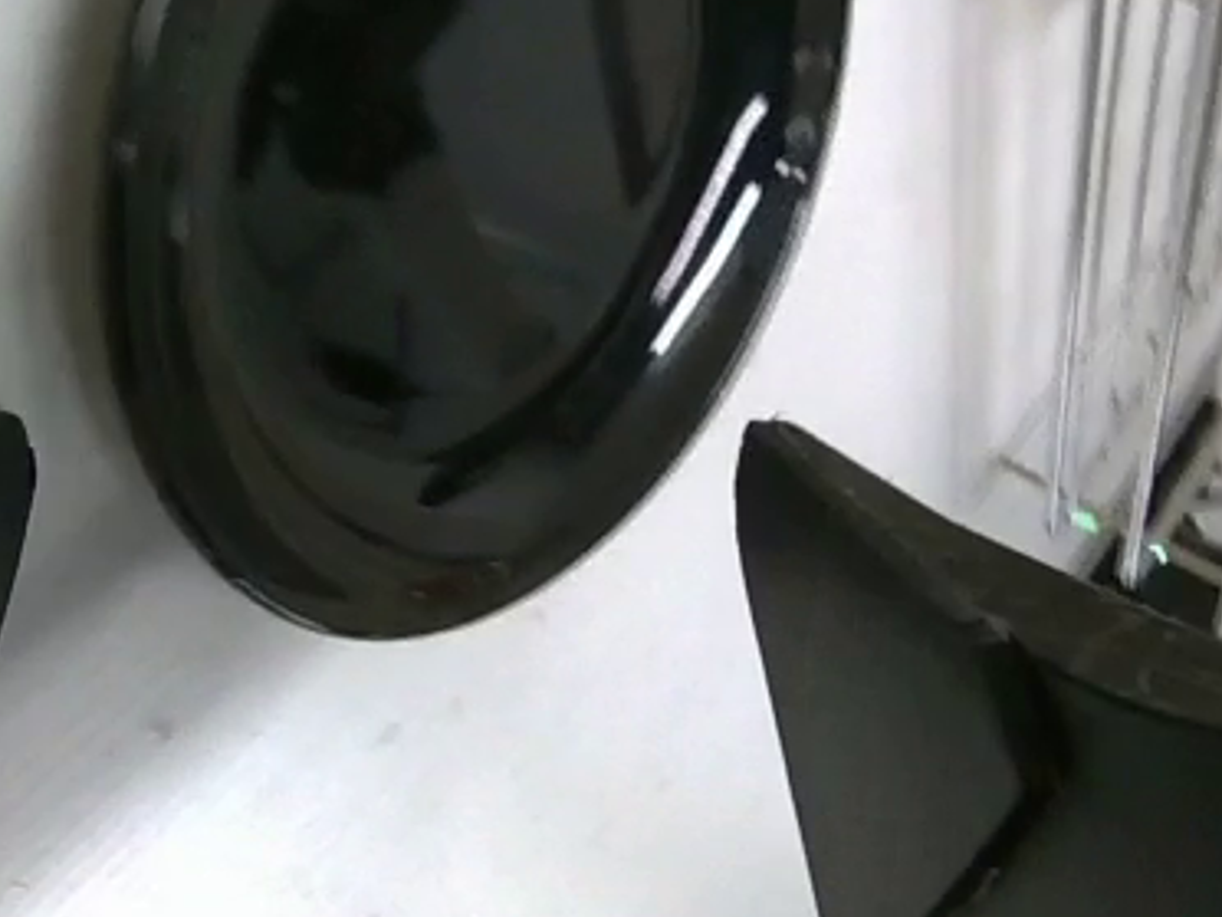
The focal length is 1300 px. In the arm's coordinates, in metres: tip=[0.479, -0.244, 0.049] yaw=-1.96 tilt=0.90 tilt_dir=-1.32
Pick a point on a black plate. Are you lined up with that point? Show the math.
Black plate: pixel (481, 83)
Going straight down, the gripper lands at: (268, 391)
Offset right in the image ≈ 0.042 m
Offset up in the image ≈ 0.031 m
Image right, in the arm's axes = (cos(yaw), sin(yaw)) = (cos(-1.96), sin(-1.96)) = (-0.379, -0.925)
Image up, in the arm's axes = (-sin(yaw), cos(yaw)) = (0.925, -0.379)
Move = offset right · image right + offset up · image up = 0.042 · (-0.379, -0.925) + 0.031 · (0.925, -0.379) = (0.013, -0.051) m
Target = tip + move = (0.479, -0.244) + (0.013, -0.051) = (0.492, -0.295) m
Distance to move = √(0.013² + (-0.051)²) = 0.053 m
Lined up (within 0.02 m)? 0.053 ≥ 0.02, so no
